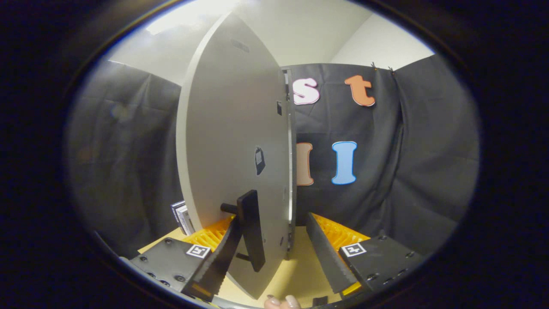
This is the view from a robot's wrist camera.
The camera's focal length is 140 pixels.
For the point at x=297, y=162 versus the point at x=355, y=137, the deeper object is the point at x=297, y=162.
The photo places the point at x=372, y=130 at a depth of 69.2 centimetres.
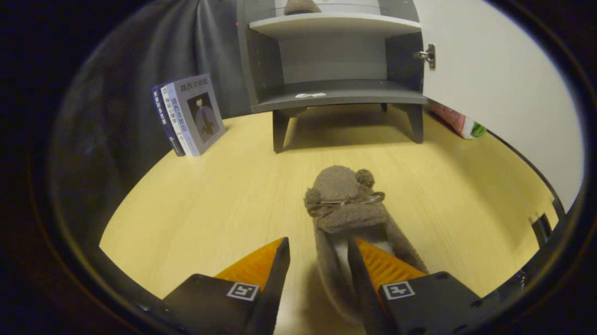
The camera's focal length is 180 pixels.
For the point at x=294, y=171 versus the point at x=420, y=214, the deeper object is the point at x=294, y=171.
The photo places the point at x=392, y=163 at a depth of 31.3 centimetres.
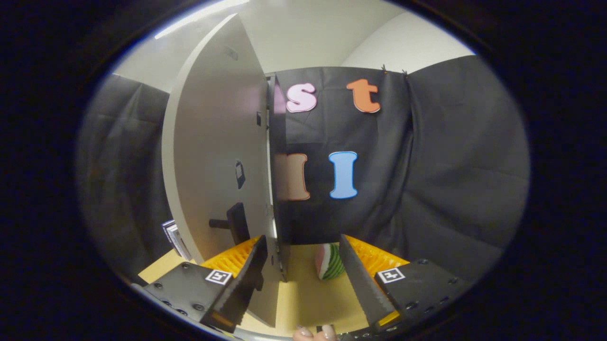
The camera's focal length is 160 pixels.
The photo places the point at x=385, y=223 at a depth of 87.2 centimetres.
